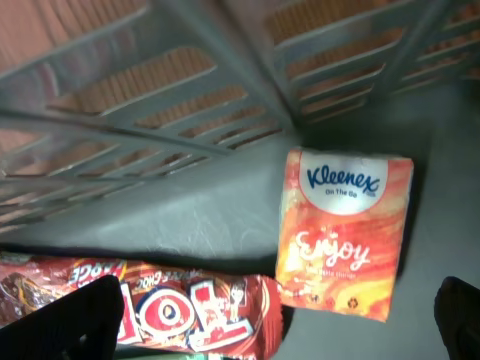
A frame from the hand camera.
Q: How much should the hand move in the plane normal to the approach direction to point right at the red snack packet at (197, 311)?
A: left 3.9 cm, down 5.9 cm
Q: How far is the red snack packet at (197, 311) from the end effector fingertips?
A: 8.4 cm
